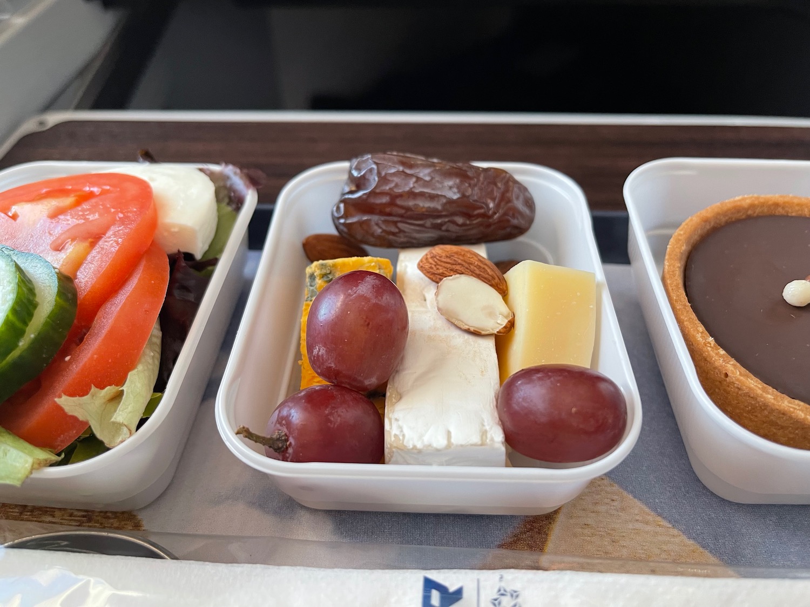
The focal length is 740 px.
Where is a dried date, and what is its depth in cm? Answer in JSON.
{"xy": [429, 202], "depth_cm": 19.7}
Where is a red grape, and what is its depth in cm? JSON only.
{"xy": [324, 427], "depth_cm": 15.1}
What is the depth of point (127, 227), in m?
0.174
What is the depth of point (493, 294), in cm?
17.8
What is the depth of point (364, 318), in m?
0.158
